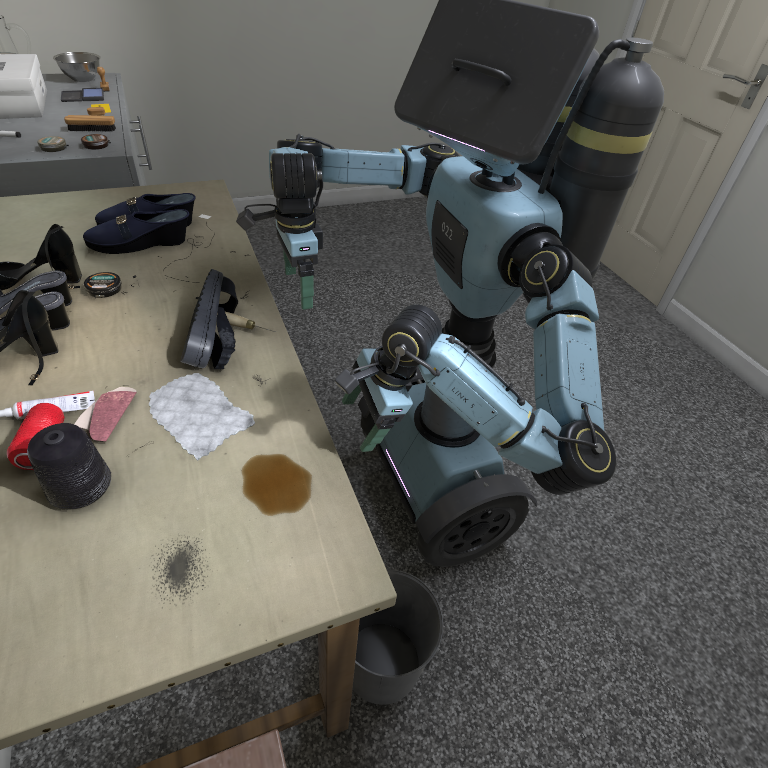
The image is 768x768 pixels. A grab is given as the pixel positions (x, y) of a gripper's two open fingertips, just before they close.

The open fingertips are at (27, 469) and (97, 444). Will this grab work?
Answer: Yes

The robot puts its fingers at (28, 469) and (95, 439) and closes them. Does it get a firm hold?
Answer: Yes

